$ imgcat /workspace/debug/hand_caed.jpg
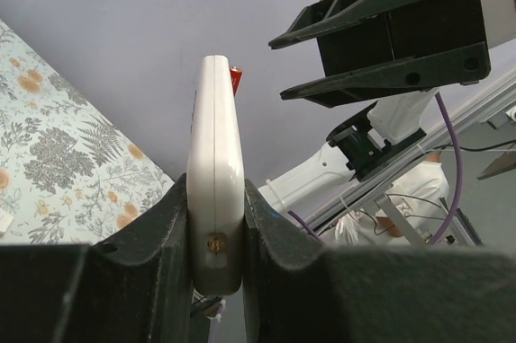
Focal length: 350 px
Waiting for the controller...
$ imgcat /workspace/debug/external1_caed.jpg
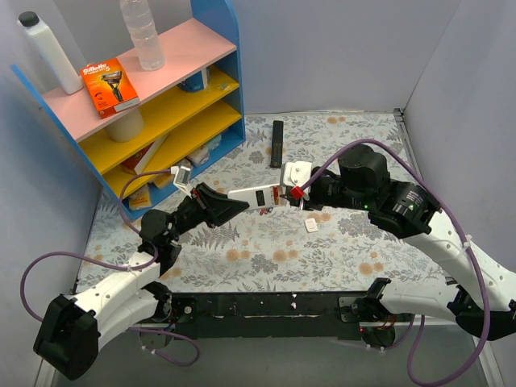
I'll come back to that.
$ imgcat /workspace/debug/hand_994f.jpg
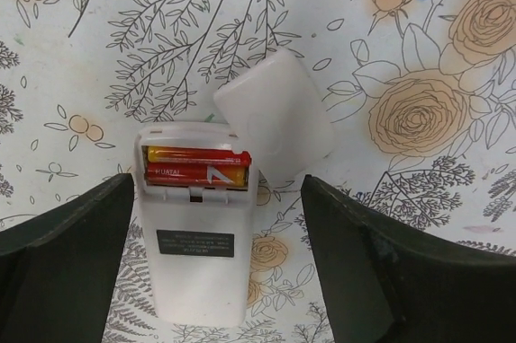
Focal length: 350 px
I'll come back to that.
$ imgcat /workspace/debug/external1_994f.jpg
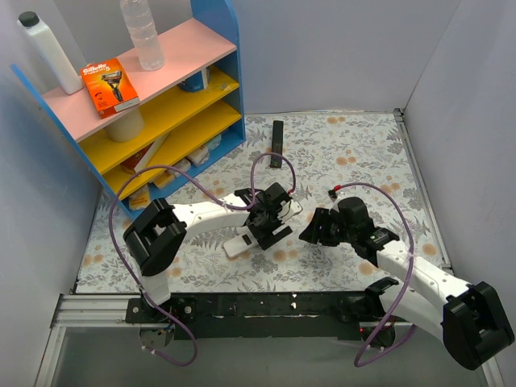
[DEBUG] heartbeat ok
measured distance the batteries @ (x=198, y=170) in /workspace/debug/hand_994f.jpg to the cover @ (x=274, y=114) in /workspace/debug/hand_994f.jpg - 4.0 centimeters
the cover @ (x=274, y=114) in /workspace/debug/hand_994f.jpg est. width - 3.6 centimeters
